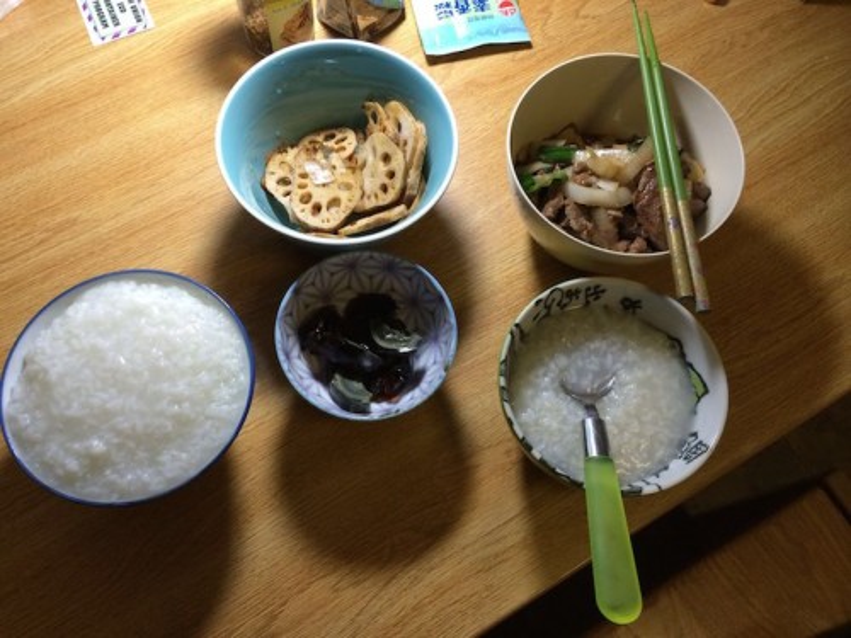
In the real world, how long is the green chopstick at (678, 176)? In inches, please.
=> 7.8
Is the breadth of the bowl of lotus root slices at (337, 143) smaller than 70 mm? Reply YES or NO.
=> NO
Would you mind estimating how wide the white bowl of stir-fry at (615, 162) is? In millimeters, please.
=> 152
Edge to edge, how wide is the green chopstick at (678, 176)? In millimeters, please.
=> 7
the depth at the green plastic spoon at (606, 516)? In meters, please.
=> 0.614
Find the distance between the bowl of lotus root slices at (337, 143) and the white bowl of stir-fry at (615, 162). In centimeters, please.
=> 19.7
